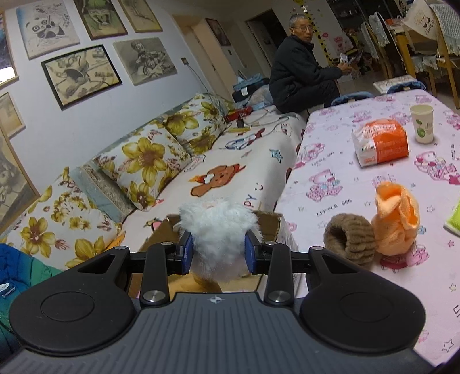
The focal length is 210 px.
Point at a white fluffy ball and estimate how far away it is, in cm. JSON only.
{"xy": [218, 227], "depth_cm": 11.6}
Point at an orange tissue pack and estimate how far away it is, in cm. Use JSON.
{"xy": [379, 141], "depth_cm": 26.1}
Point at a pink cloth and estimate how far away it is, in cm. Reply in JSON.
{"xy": [331, 161], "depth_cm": 36.7}
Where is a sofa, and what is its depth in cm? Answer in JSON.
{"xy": [224, 173], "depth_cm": 82.0}
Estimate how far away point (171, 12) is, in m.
1.745
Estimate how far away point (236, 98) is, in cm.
172.0
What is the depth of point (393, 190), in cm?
11.5
